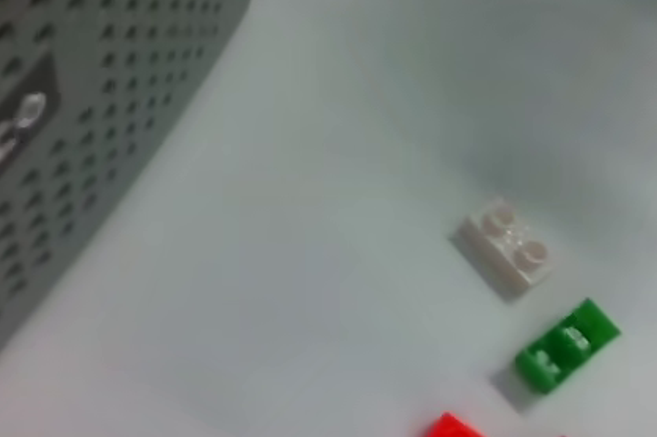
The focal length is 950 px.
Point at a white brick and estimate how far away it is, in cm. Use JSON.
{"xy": [508, 246], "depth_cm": 31.8}
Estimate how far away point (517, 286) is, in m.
0.32
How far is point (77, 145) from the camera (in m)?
0.23
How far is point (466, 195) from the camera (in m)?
0.33
